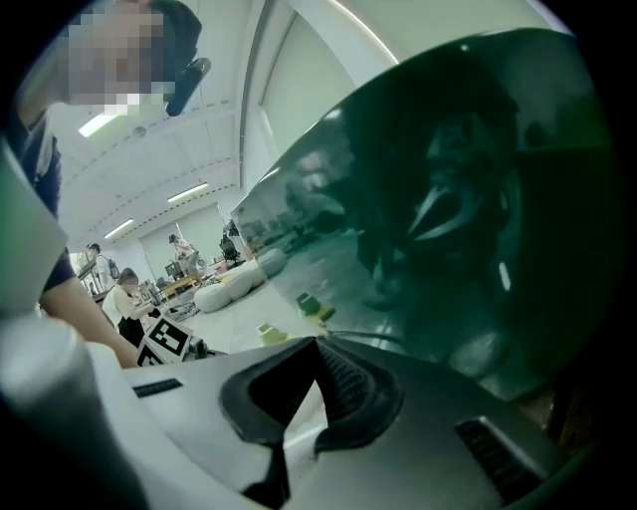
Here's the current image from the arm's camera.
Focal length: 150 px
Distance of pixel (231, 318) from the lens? 1.039 m, roughly.
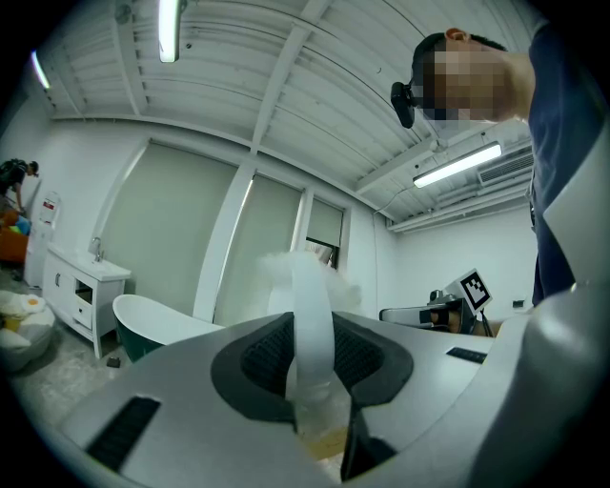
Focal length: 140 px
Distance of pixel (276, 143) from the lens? 1.712 m, roughly.
